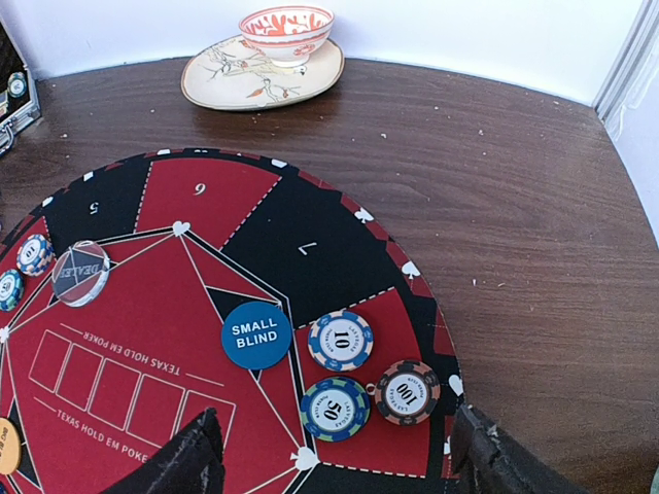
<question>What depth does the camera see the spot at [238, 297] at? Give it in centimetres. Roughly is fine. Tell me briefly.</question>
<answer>It's about 24 cm away.</answer>
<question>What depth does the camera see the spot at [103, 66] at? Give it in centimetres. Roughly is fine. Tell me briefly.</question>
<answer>It's about 46 cm away.</answer>
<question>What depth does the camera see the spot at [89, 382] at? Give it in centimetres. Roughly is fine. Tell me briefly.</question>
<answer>It's about 20 cm away.</answer>
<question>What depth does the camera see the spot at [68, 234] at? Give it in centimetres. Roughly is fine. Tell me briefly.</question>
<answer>It's about 27 cm away.</answer>
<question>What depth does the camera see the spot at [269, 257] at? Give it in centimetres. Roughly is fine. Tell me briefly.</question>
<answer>It's about 26 cm away.</answer>
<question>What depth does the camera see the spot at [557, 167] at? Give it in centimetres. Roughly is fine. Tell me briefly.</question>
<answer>It's about 33 cm away.</answer>
